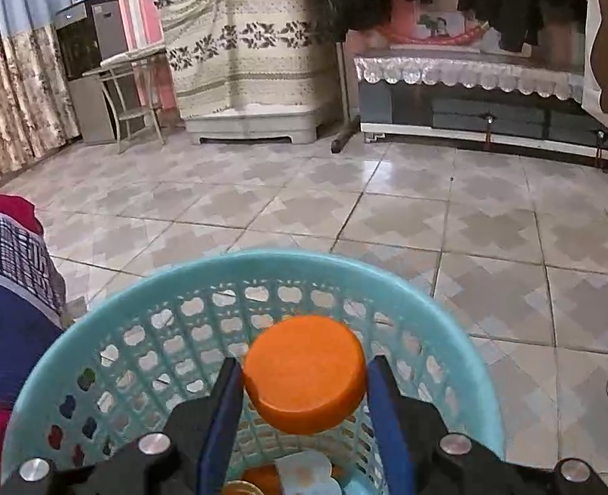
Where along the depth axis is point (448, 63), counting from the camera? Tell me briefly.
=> From where the picture was taken, point (448, 63) is about 153.0 centimeters away.
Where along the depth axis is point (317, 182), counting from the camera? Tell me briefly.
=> From where the picture was taken, point (317, 182) is about 155.4 centimeters away.
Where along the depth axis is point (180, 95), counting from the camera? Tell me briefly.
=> From where the picture was taken, point (180, 95) is about 197.1 centimeters away.
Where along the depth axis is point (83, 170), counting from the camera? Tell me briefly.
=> From where the picture was taken, point (83, 170) is about 213.4 centimeters away.
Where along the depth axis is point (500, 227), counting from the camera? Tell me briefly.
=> From where the picture was taken, point (500, 227) is about 116.3 centimeters away.
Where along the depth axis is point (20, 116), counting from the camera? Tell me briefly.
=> From where the picture was taken, point (20, 116) is about 222.7 centimeters away.
